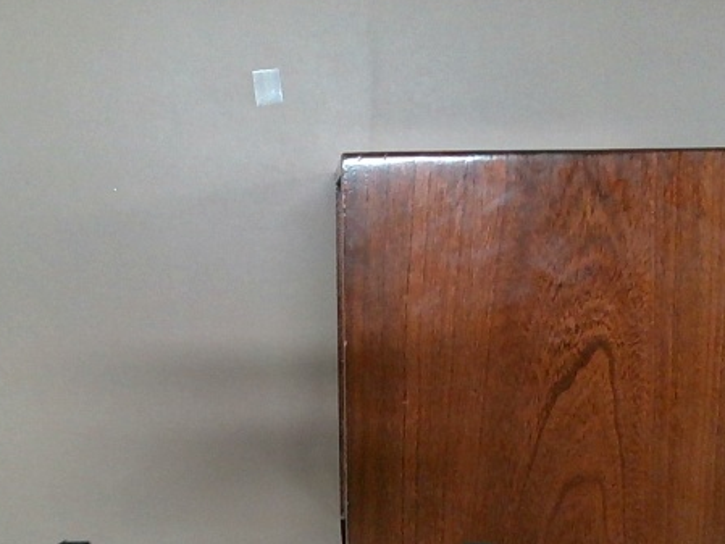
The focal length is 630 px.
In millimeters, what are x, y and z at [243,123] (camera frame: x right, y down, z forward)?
(-108, -132, 566)

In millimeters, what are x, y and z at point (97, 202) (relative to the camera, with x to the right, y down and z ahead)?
(-243, -64, 562)

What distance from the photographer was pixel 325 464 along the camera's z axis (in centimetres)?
60.3

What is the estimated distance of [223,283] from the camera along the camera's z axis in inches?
22.77

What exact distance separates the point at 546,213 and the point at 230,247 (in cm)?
30.2

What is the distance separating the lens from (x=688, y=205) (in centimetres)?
38.7

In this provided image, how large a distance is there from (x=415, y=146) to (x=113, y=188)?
0.908 feet

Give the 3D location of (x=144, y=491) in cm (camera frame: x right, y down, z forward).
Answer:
(-21.7, 21.8, 59.2)

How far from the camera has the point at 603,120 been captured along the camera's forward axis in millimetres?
591

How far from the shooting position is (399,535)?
39.3 cm

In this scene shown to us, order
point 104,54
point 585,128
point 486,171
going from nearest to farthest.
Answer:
point 486,171, point 104,54, point 585,128

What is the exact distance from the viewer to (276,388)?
592 mm

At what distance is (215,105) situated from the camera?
1.844 ft

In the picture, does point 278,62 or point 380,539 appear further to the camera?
point 278,62

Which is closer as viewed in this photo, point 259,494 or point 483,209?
point 483,209

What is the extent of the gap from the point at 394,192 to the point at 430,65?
9.72 inches

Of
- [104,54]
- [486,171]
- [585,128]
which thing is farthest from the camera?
[585,128]

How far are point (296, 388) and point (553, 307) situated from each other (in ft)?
0.944

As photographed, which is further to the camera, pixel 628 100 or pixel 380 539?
pixel 628 100

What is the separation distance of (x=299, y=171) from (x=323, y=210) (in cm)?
4.1

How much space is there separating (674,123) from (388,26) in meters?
0.273

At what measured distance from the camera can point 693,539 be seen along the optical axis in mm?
411

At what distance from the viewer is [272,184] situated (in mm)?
573
